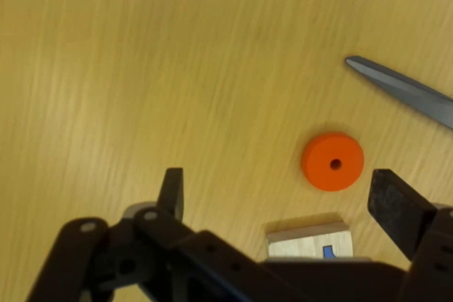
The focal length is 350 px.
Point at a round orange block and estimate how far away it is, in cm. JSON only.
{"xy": [325, 164], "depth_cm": 21.0}
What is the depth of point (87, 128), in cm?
21.3
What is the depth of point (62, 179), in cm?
22.3
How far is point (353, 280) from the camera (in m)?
0.089
